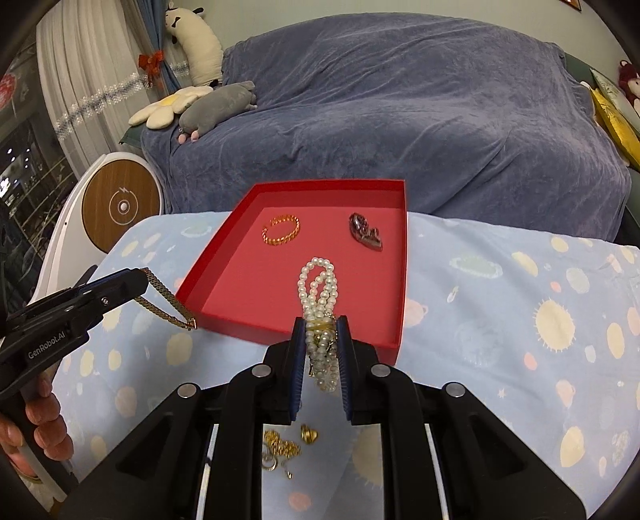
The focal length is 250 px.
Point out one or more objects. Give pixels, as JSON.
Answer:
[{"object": "pearl bracelet", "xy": [319, 288]}]

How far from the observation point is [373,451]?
0.154 metres

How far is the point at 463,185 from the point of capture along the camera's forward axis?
25.09 inches

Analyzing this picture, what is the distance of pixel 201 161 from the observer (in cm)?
91.9

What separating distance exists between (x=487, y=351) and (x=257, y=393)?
0.729 ft

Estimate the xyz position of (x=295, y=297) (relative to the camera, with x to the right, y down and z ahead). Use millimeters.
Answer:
(-28, 43, 278)

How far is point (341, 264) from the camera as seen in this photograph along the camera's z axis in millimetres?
301

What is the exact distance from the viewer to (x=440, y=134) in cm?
60.1

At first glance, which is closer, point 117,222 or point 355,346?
point 355,346

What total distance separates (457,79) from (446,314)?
1.060 meters

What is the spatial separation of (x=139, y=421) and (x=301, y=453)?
0.663ft

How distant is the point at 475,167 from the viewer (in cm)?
59.8

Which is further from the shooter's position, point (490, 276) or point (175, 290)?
point (175, 290)

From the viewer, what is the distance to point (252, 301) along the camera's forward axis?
28.4 cm

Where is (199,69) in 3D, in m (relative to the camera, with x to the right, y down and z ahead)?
(-0.850, -1.338, 1.185)

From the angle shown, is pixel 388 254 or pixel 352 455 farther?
pixel 388 254

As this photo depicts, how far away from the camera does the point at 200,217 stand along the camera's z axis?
45.4cm

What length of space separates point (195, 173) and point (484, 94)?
4.301ft
